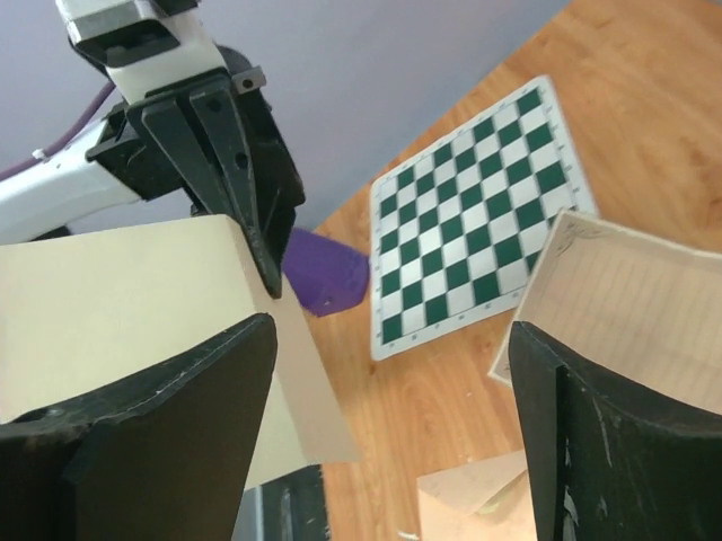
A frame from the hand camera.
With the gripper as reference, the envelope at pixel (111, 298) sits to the left.
